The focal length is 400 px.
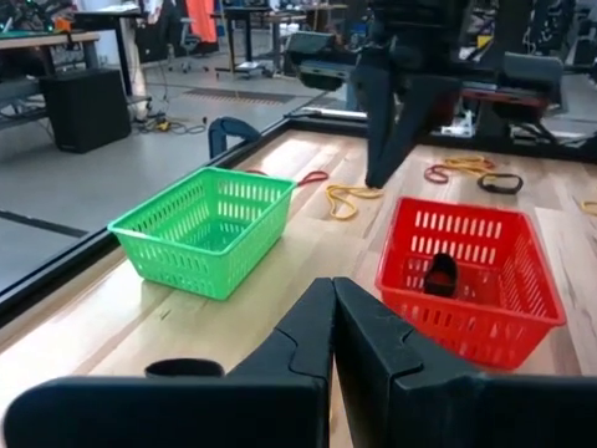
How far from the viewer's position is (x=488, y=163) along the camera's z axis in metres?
0.623

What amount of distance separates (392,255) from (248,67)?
230.41 inches

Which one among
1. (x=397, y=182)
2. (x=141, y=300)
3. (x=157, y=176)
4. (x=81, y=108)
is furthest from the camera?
(x=81, y=108)

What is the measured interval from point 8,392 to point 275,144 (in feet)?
1.740

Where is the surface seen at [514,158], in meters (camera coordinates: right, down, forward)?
(0.346, -0.105, 0.643)

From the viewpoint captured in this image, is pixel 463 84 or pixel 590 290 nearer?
pixel 463 84

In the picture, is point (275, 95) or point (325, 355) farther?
point (275, 95)

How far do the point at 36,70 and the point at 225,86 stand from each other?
8.016 ft

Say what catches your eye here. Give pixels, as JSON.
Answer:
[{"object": "black rubber band", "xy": [440, 274]}]

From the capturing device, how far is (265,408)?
0.115ft

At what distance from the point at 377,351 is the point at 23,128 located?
183.48 inches

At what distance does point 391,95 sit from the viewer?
273mm

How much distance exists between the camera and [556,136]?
670 mm

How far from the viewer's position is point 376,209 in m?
0.484

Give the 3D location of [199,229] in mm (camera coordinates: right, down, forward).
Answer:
(-105, 6, 429)

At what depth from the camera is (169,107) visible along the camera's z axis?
4.512m

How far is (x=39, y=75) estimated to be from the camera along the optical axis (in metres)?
3.350

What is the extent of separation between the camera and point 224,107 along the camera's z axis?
4515 millimetres
